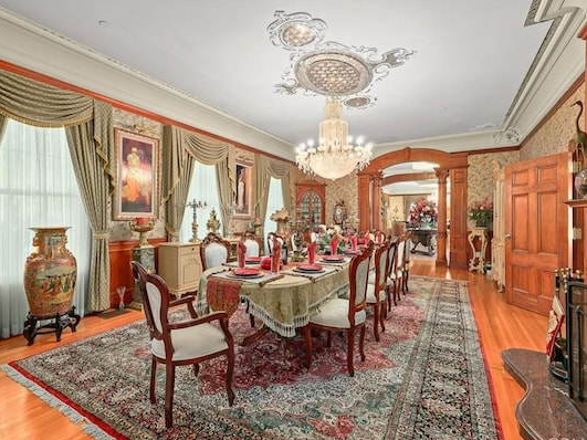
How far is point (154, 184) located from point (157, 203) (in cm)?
32

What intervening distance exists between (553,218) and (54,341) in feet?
20.1

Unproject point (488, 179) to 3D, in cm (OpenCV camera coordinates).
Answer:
(464, -96, 726)

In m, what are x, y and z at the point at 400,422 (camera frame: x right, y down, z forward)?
(0.69, 1.32, 1.97)

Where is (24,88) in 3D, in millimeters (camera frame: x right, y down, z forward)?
(-2917, -1420, 3226)

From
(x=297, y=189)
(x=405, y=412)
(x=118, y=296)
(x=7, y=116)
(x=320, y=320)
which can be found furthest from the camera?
(x=297, y=189)

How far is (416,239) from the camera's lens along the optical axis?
11977 millimetres

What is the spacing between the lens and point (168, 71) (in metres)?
4.04

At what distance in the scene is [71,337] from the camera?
3258mm

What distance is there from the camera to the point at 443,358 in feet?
9.31

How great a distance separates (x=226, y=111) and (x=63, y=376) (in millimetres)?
4562

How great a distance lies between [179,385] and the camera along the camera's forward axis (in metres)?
2.38

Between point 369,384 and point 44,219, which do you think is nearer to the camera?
point 369,384

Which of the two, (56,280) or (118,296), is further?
(118,296)

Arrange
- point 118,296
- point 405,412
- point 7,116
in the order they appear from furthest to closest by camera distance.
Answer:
point 118,296
point 7,116
point 405,412

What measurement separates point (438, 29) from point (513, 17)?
673 millimetres

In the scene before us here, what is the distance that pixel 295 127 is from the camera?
6670 mm

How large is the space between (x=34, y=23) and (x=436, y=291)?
6.50 meters

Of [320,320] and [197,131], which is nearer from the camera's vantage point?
[320,320]

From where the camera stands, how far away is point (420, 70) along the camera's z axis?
4.04 metres

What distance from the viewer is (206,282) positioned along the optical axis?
270 cm

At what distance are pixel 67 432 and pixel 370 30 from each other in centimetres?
419

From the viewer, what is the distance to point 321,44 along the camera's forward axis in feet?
11.2
